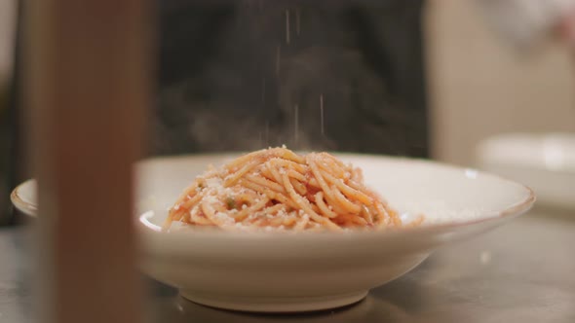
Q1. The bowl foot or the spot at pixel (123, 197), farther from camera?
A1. the bowl foot

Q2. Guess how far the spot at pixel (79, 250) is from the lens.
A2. about 0.372 metres

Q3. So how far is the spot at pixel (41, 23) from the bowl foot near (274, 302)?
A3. about 0.261 metres

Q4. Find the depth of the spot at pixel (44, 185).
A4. about 0.371 metres

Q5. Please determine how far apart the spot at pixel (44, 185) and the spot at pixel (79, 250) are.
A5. about 0.026 metres

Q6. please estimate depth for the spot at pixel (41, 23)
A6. about 0.365 metres

